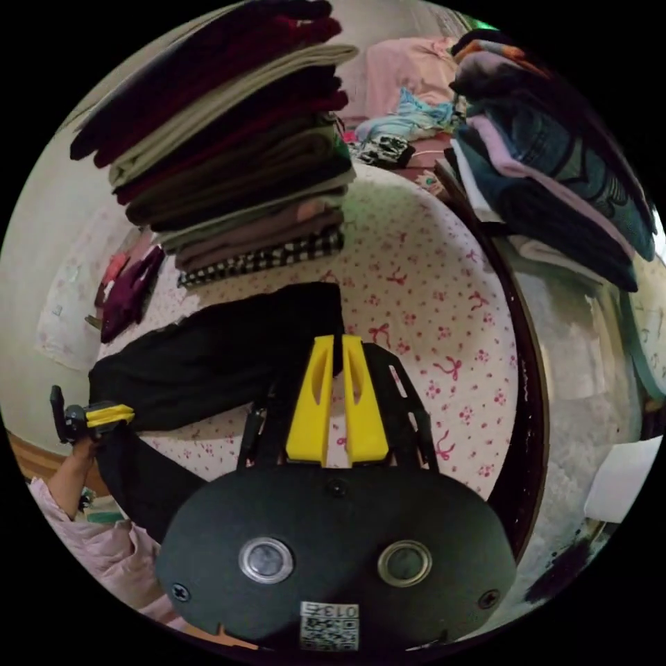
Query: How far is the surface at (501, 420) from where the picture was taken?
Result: 179 mm.
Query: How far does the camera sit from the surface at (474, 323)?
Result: 232 mm.
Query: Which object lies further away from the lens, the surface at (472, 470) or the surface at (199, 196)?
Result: The surface at (199, 196).
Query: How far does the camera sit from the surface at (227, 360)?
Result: 283 mm.
